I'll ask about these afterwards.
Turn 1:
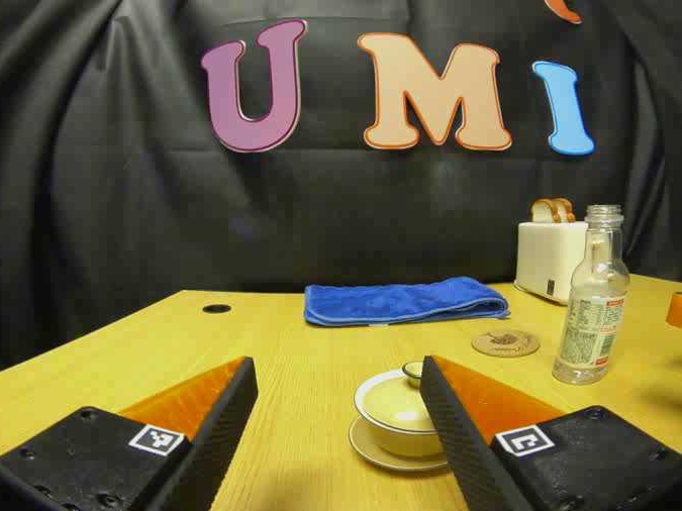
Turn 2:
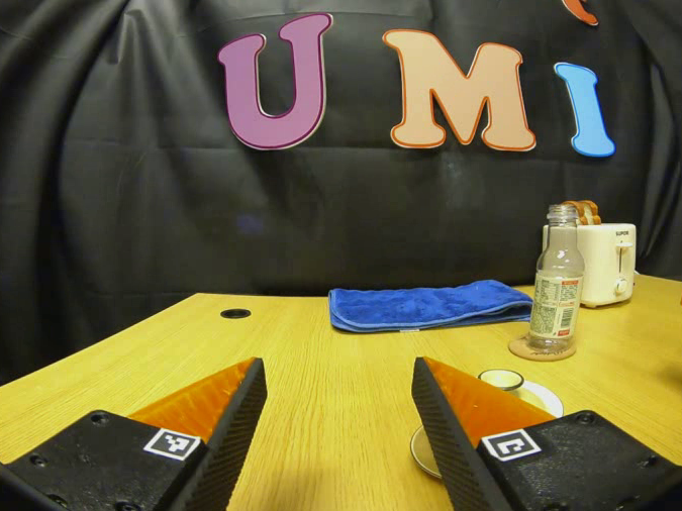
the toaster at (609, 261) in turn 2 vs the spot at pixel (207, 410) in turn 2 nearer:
the spot at pixel (207, 410) in turn 2
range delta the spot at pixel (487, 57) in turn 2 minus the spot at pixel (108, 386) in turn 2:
29.1 centimetres
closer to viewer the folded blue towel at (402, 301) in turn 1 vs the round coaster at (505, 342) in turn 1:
the round coaster
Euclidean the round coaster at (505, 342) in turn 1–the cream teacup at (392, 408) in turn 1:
27.1 centimetres
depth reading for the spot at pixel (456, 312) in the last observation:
46.8 centimetres
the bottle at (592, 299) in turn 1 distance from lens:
21.5 centimetres
